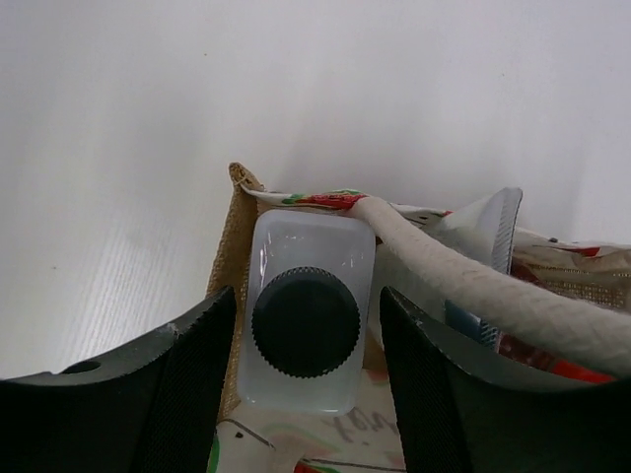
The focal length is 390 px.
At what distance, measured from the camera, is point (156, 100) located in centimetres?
30.0

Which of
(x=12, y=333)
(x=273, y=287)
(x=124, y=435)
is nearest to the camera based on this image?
(x=124, y=435)

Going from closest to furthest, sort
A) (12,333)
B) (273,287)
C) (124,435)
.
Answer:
(124,435)
(273,287)
(12,333)

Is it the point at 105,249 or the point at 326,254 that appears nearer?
the point at 326,254

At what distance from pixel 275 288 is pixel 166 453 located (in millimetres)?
53

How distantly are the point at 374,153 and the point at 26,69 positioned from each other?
28.0 centimetres

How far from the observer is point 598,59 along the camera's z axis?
307 mm

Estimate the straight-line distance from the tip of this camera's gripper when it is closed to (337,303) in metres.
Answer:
0.030

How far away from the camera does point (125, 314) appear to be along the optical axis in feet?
0.969

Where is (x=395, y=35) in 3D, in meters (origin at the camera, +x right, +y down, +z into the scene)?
(0.064, -0.162, 0.304)

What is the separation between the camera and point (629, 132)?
306mm

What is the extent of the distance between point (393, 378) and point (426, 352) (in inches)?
1.47

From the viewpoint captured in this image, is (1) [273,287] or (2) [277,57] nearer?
(1) [273,287]

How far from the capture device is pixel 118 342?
0.295 metres

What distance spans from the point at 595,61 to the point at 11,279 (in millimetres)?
492

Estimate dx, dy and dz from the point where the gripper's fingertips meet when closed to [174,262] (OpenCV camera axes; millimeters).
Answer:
(-105, -3, 148)

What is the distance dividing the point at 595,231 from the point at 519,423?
12.56 inches

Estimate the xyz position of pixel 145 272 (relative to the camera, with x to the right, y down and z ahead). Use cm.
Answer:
(-13.1, 2.5, 29.6)

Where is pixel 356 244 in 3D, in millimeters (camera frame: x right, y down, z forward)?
(14, 2, 136)

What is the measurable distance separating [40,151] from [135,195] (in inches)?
3.23

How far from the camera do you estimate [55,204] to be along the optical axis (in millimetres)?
296

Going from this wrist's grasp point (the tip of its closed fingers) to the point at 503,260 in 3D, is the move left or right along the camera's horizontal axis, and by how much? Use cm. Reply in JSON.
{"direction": "right", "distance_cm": 6.7}

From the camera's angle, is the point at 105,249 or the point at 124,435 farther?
the point at 105,249

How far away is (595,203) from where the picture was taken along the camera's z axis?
30.4 cm

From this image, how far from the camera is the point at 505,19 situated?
30.6 centimetres

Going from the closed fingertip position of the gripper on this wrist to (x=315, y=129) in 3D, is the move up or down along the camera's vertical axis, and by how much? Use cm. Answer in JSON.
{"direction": "up", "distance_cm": 10.6}

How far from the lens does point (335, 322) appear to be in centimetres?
12.1
